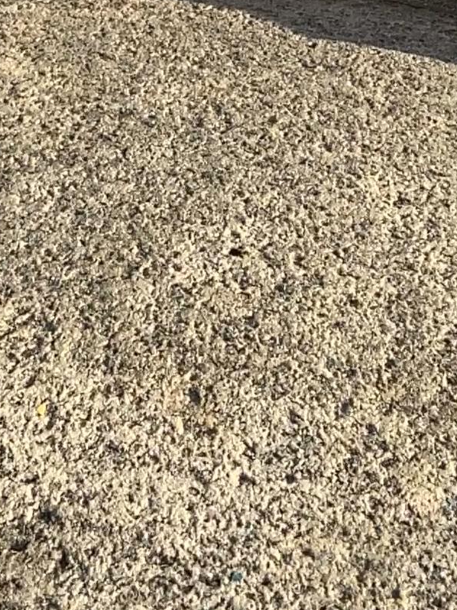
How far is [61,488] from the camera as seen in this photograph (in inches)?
20.0

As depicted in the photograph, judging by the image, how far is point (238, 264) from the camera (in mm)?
615

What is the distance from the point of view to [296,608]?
0.47 m

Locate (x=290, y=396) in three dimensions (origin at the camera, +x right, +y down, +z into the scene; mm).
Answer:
(28, 40, 554)

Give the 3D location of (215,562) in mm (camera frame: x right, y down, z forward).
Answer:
(-5, 98, 487)

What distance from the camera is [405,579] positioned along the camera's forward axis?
49cm

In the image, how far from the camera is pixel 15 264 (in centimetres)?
60

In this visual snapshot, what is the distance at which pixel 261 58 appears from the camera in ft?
2.50

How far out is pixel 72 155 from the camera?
26.4 inches

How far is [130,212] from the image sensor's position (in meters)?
0.64

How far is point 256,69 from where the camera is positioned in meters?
0.75
